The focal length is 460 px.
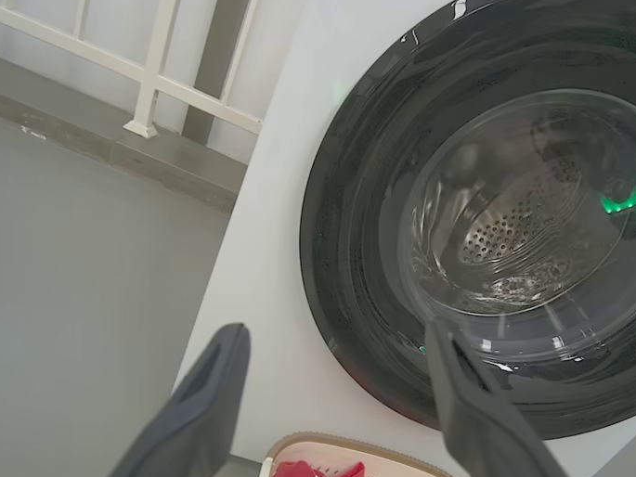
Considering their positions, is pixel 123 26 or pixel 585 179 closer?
pixel 585 179

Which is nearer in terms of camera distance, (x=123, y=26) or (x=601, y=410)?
(x=601, y=410)

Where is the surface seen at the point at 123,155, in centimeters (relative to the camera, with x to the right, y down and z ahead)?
(-45.7, -19.4, 112.1)

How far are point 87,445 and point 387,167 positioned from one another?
48.8cm

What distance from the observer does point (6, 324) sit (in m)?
0.668

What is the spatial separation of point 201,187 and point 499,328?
80.5 centimetres

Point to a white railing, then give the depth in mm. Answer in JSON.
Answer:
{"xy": [158, 41], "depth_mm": 1066}

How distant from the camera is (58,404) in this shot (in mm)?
597

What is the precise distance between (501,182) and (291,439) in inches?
14.34

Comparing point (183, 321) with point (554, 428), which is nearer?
point (554, 428)

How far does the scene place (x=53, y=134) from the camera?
1119 mm

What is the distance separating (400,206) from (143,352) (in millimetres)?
493

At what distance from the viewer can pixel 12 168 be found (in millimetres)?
991

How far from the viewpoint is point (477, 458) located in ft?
0.252

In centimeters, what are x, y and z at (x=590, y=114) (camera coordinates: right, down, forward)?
(24.1, -11.0, 39.7)

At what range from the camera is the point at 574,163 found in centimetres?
43.2

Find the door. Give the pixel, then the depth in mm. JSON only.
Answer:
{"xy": [352, 236], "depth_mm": 420}

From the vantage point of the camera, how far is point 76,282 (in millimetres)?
789

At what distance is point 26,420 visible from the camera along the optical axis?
1.851 feet
